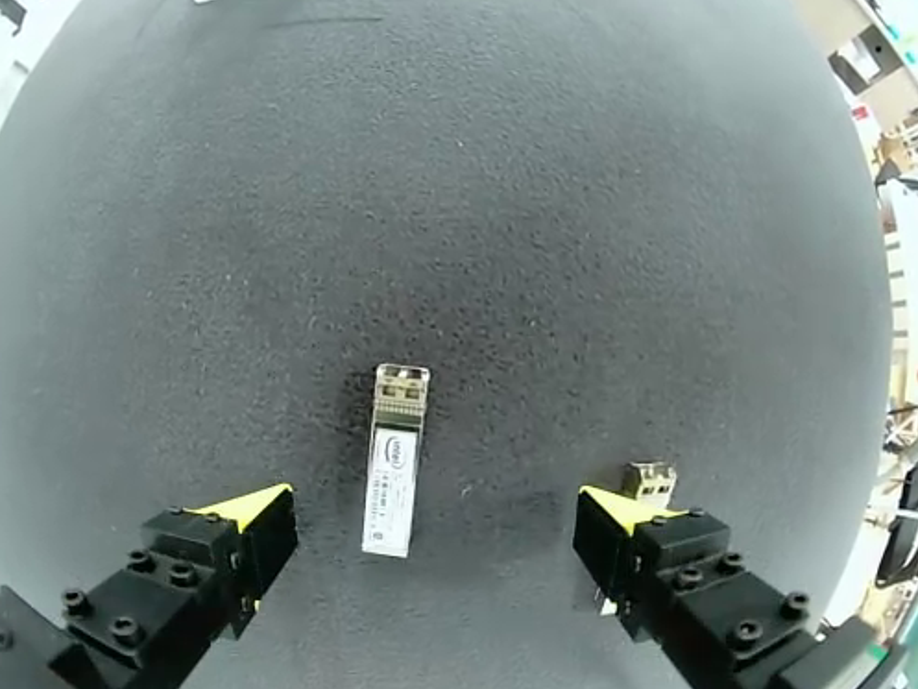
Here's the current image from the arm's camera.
How long would a straight line from the desk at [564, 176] to the optical module at [394, 486] be? Use centimeters. Roughly is fine. Don't use digits.
=> Eleven centimetres
From where this photo was taken, how far away is the optical module? Use centimeters. Roughly is fine. Don't use digits.
=> Ten centimetres
